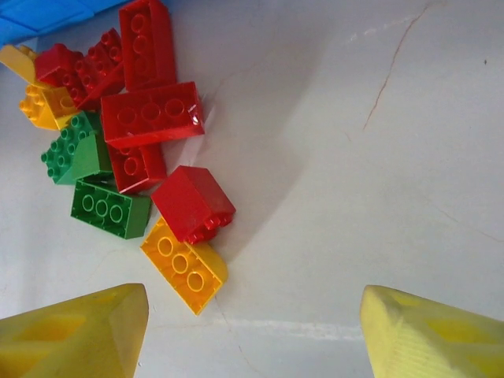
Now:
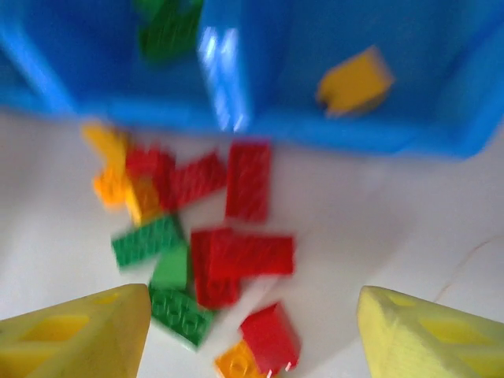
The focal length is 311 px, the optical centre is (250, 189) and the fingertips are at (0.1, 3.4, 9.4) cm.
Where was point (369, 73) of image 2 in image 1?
out of view
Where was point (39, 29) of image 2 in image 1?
out of view
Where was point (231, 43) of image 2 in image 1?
out of view
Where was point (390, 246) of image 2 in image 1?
[308, 65]
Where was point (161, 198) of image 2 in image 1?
[73, 96]
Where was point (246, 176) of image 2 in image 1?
[138, 38]
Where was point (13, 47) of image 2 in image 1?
out of view
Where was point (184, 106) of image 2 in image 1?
out of view
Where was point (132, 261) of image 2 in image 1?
[63, 171]
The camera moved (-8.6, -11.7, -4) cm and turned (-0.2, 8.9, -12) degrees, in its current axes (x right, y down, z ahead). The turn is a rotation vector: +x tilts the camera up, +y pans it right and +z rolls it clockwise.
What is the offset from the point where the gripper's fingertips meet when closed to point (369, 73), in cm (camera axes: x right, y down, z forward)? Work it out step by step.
Match in image 1: out of view, so can't triangulate
Estimated depth ≈ 21.8 cm
Right of the camera = (x − centre x) × depth / focal length = (369 − 250) × 21.8 / 311 = 8.3 cm
Down from the camera = (y − centre y) × depth / focal length = (73 − 189) × 21.8 / 311 = -8.1 cm
From the fingertips = (right, down, depth) − fingertips = (8.3, -8.1, 21.8) − (0.1, 3.4, 9.4) = (8.2, -11.5, 12.4) cm
Would closing now pinch that exact spot? no
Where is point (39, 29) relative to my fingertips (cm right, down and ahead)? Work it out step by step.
Match in image 1: out of view, so can't triangulate
Estimated depth ≈ 21.3 cm
Right of the camera ≈ -14.6 cm
Down from the camera ≈ -11.1 cm
From the fingertips = (right, down, depth) − fingertips = (-14.6, -11.1, 21.3) − (0.1, 3.4, 9.4) = (-14.7, -14.5, 11.9) cm
Would closing now pinch that exact spot? no
